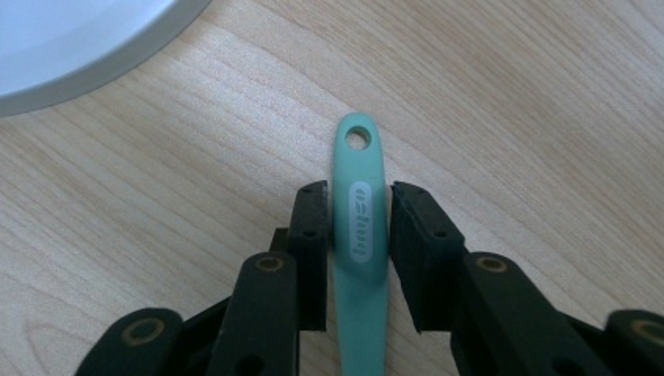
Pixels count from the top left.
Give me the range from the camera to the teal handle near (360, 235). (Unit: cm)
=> 9.0 cm
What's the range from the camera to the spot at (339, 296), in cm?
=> 9.0 cm
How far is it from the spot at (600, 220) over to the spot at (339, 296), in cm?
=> 9.6 cm
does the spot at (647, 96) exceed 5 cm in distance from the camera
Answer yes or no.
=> yes
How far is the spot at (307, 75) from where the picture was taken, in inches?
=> 4.5 in
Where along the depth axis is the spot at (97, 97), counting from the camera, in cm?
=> 11.1 cm
